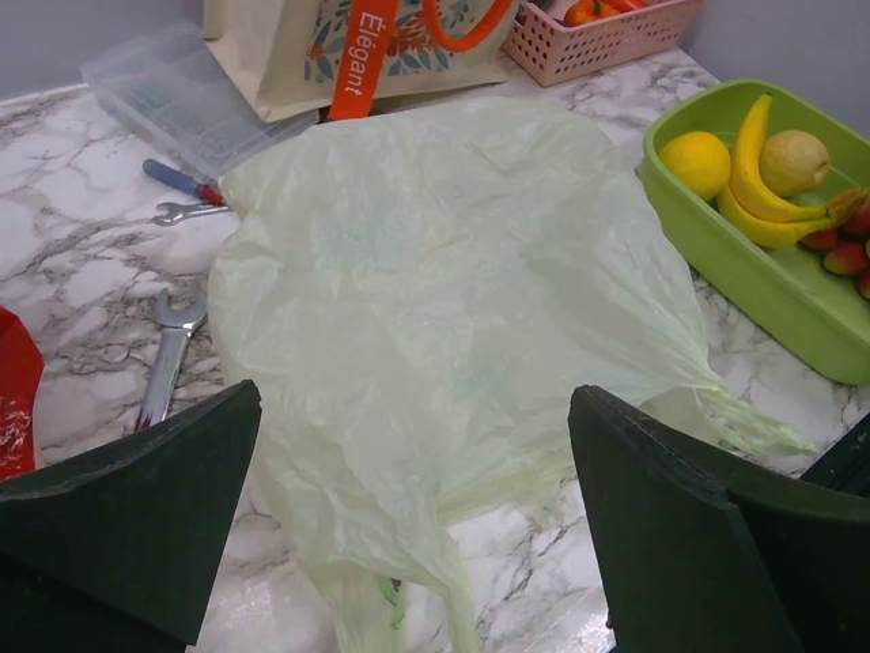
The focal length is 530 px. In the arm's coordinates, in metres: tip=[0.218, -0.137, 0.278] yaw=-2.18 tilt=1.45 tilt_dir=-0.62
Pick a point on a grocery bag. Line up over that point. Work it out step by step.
Grocery bag: at (437, 268)
Where the gripper would land: (380, 536)
Error right in the picture ≈ 0.035 m
Error up in the picture ≈ 0.221 m
Picture right, in the arm's axes = (cos(yaw), sin(yaw)) = (cos(-2.18), sin(-2.18)) = (-0.572, -0.820)
Picture up, in the arm's axes = (-sin(yaw), cos(yaw)) = (0.820, -0.572)
Move = error right × picture right + error up × picture up = 0.035 × (-0.572, -0.820) + 0.221 × (0.820, -0.572) = (0.161, -0.155) m
Goal = tip + move = (0.218, -0.137) + (0.161, -0.155) = (0.379, -0.292) m
Length of the move = √(0.161² + (-0.155)²) = 0.223 m
Lined up to begin with (within 0.02 m)? 0.223 ≥ 0.02, so no
